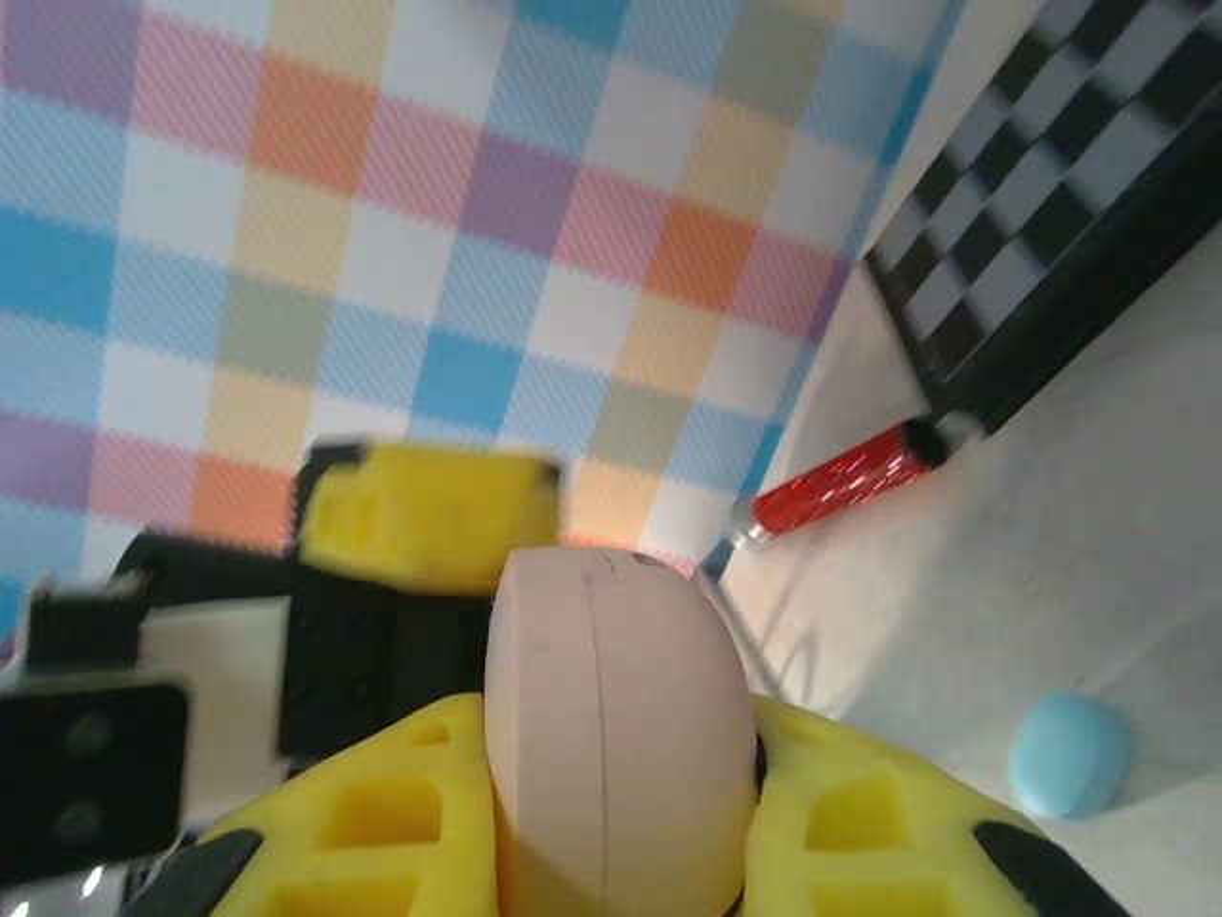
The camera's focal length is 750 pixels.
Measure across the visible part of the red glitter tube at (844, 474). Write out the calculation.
Physical span ≈ 3.6 cm
Edges: (836, 457), (858, 501)
Span in pixels = √((858 − 836)² + (501 − 457)²) = 49 px
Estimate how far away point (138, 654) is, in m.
0.175
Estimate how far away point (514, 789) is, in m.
0.068
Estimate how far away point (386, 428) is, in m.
0.709
